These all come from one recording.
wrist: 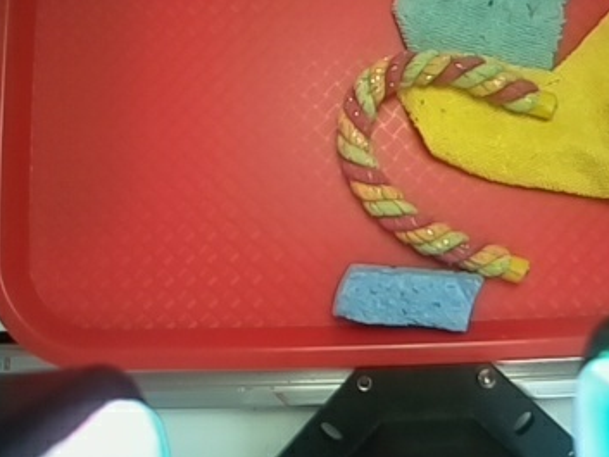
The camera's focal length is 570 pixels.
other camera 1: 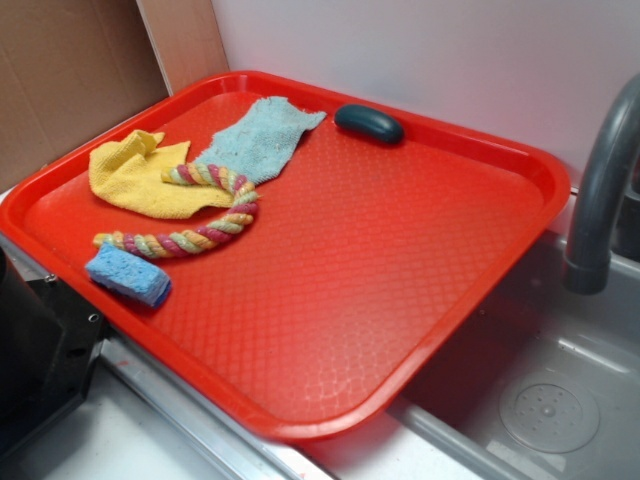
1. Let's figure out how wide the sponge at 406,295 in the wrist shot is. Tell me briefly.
27 millimeters wide.
